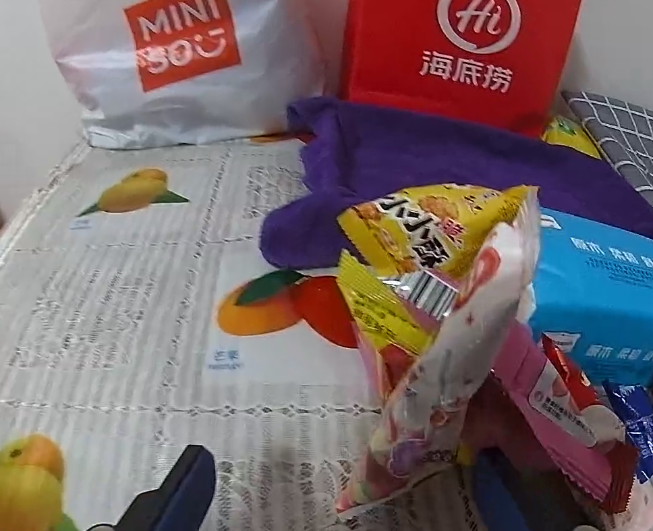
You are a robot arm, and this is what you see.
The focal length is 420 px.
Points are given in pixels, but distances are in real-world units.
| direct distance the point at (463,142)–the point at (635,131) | 30.1 centimeters. |
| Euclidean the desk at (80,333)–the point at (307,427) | 12.9 centimeters. |
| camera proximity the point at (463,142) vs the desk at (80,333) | The desk at (80,333). |
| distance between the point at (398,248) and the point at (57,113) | 52.6 centimeters. |
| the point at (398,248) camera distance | 18.8 centimeters. |
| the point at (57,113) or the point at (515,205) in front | The point at (515,205). |
